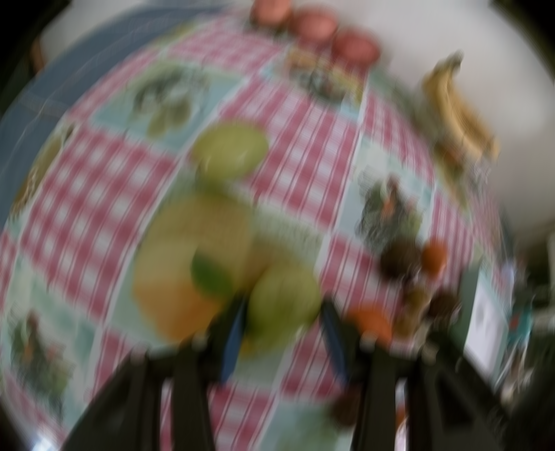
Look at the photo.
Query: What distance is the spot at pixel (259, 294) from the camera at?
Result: 4.2 inches
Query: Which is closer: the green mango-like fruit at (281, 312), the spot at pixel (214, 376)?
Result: the spot at pixel (214, 376)
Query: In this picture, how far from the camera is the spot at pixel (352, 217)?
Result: 6.5 inches
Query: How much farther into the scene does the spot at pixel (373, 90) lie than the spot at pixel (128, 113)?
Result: 4.4 inches
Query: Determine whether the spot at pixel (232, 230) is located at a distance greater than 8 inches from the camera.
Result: no
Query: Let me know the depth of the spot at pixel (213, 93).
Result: 5.9 inches
